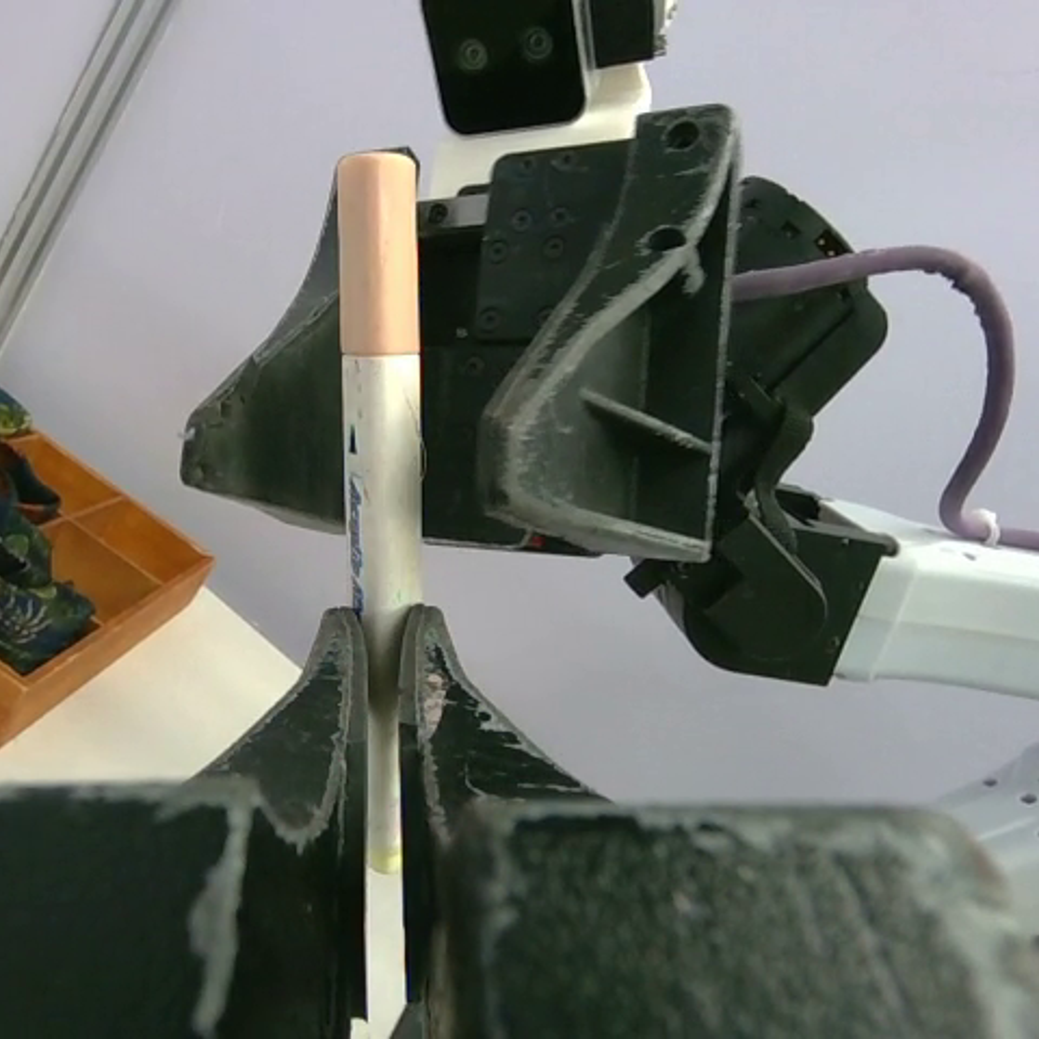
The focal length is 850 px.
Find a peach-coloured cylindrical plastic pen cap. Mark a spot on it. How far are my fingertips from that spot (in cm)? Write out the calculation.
Where the fingertips would meet: pixel (388, 627), depth ≈ 14.9 cm
Peach-coloured cylindrical plastic pen cap: pixel (377, 182), depth ≈ 12.8 cm
Ahead = object depth - fingertip depth = 12.8 - 14.9 = -2.1 cm
Right of the fingertips ≈ -0.1 cm
Down from the fingertips ≈ -7.0 cm
Straight-line distance = sqrt(ahead^2 + right^2 + down^2) = sqrt((-2.1)^2 + (-0.1)^2 + (-7.0)^2) = 7.3 cm
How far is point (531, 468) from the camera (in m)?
0.131
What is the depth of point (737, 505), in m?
0.270
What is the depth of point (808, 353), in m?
0.268
